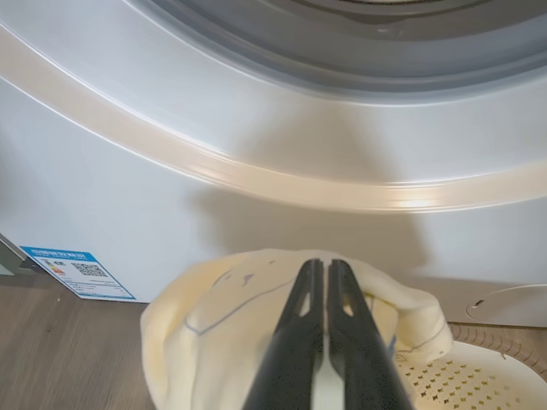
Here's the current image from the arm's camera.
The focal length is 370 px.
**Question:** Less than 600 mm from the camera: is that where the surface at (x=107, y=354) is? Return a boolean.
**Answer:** True

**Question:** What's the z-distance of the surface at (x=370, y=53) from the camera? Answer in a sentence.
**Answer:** It's about 173 mm away.

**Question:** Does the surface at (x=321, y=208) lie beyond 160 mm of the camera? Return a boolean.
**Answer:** True

